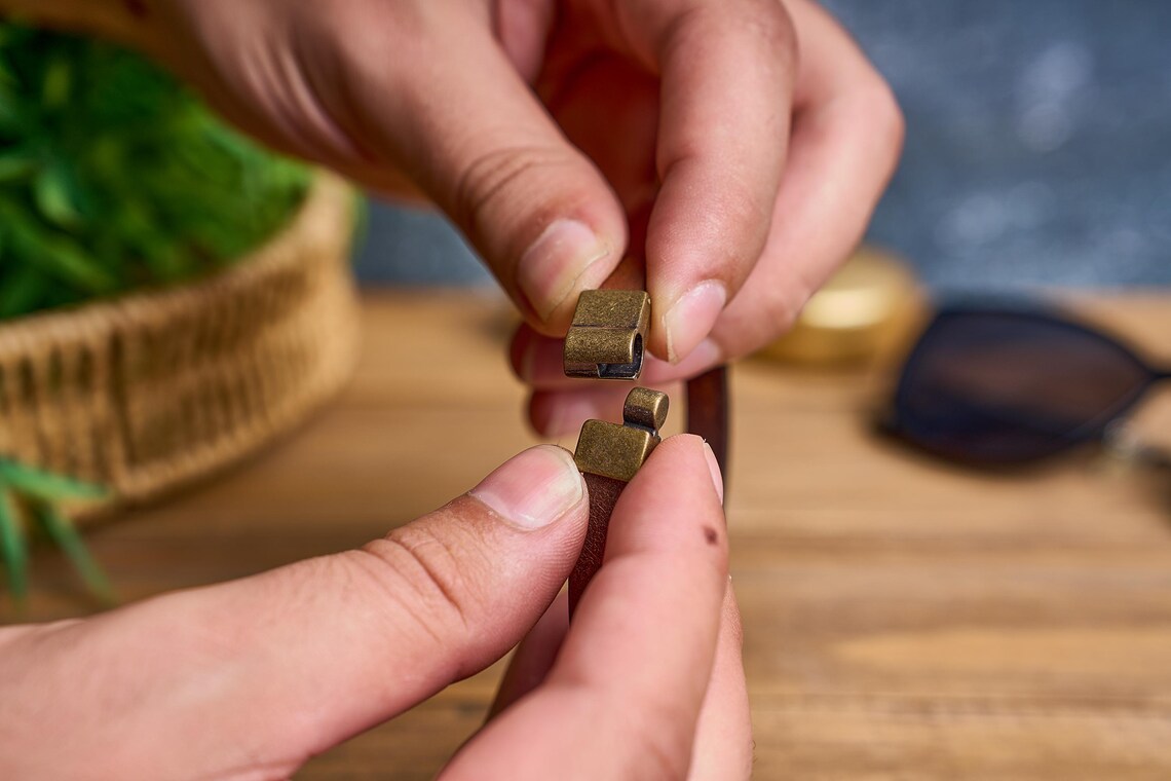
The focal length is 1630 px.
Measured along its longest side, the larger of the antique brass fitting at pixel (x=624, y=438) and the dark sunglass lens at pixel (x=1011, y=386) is the dark sunglass lens.
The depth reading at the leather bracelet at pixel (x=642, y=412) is 9.2 inches.
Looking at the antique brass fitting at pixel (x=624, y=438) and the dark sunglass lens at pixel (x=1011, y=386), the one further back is the dark sunglass lens.
